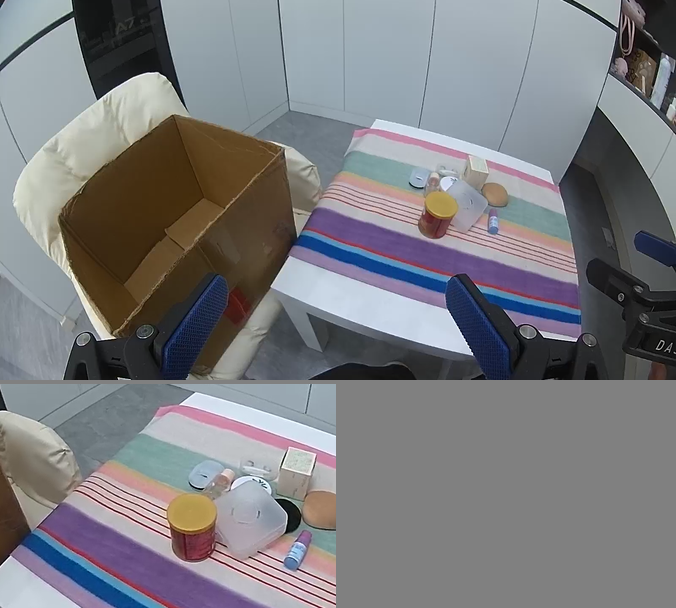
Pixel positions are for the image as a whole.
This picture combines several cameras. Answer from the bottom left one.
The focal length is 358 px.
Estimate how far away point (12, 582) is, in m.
0.40
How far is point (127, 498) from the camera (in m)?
0.49
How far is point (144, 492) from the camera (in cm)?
50.2
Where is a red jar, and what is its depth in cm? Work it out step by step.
Position in the image: (192, 536)
Edge pixels: (191, 494), (191, 561)
Size in the image = 561 − 494 = 67 px
Real size ≈ 7.9 cm
Depth = focal length × real size ÷ size in the image = 358 × 7.9 ÷ 67 = 42.2 cm
